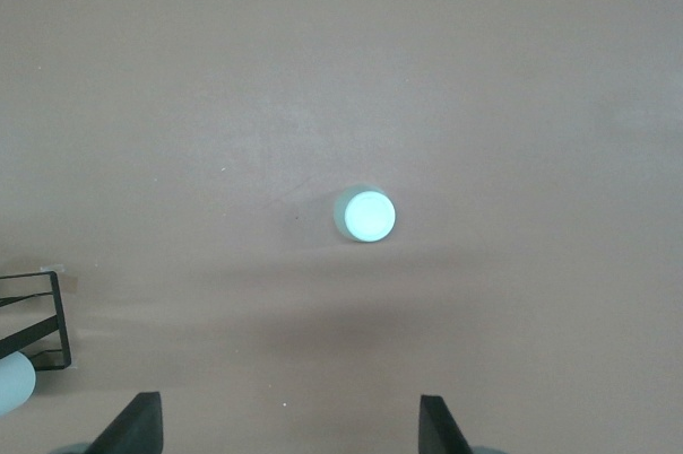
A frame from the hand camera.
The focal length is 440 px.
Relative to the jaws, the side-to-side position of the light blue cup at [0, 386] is 32.5cm to the left.
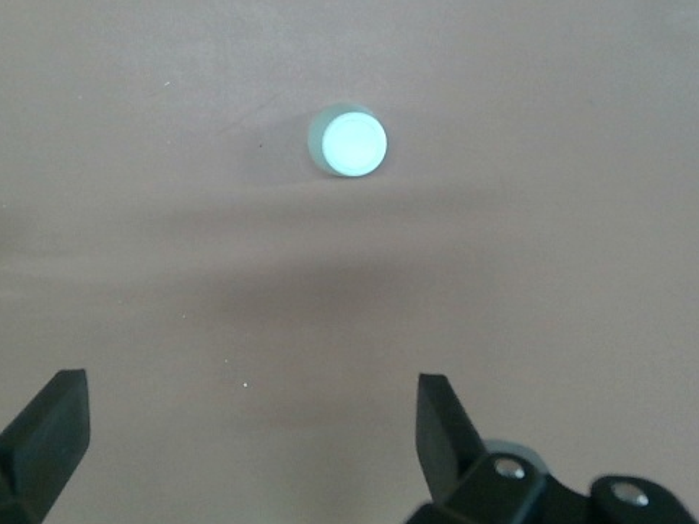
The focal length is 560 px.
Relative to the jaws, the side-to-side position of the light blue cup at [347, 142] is 5.8cm to the right.
